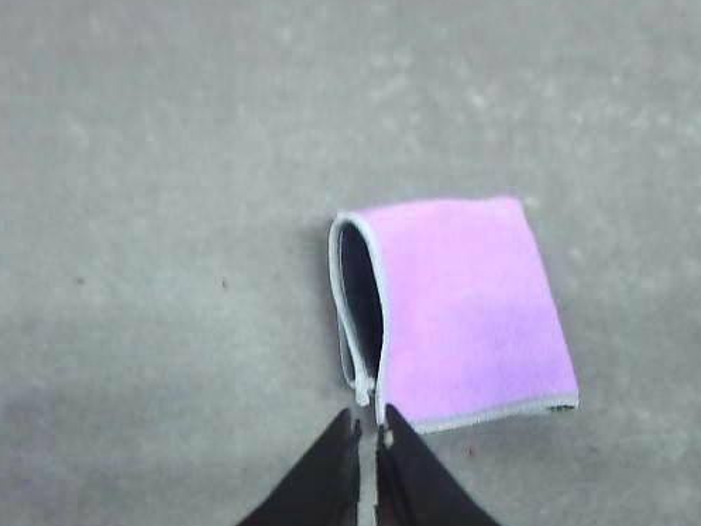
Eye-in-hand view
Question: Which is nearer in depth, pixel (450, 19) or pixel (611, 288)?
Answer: Pixel (611, 288).

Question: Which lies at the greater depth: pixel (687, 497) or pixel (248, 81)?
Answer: Pixel (248, 81).

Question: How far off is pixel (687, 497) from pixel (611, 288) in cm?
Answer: ~12.7 centimeters.

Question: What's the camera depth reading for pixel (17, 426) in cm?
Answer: ~30.1 centimeters.

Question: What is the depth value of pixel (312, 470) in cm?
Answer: ~9.9 centimeters.

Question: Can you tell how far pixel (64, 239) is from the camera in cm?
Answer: ~35.3 centimeters.

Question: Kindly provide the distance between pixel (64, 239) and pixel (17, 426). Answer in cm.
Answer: ~10.3 centimeters.

